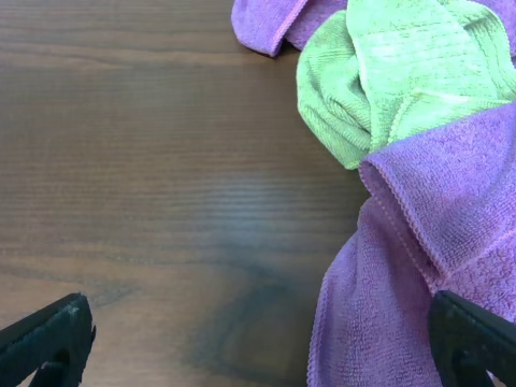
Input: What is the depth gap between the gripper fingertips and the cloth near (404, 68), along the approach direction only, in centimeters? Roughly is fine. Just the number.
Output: 16
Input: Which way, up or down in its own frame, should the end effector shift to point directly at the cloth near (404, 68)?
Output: up
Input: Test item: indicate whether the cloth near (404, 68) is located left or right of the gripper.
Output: right
